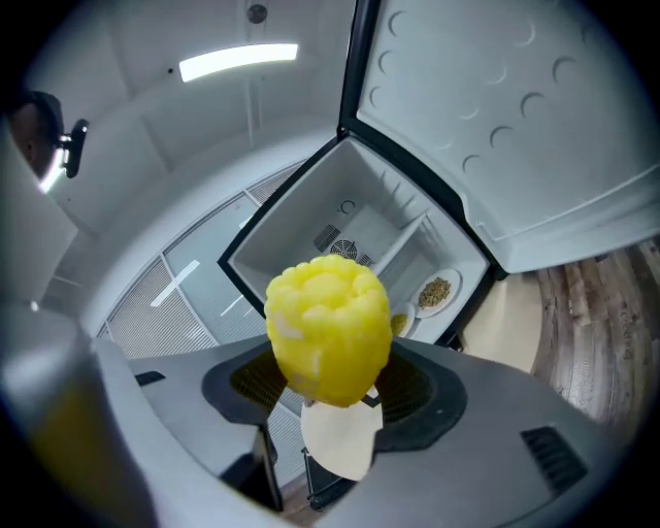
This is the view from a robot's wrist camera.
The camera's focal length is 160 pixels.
Going by depth from the camera, is pixel [211, 221] the nearer one relative to pixel [227, 157]?

Yes.

Measured from the camera, is the corn at [331, 328] farther than the fridge at [352, 232]?

No.

How far does the camera sit from pixel [220, 207] in inches? A rough figure will do. Tell me briefly.

Roughly 56 inches.

Where along the depth axis is pixel [459, 267], counting from the camera in inches? A rough figure will do. Tell me briefly.

Maybe 12 inches.

Give the 3D distance separating pixel [211, 221] and the corn at [331, 328]. (Unit: inches) A rough figure will do. Tell me briefly.

About 73 inches, straight-line.

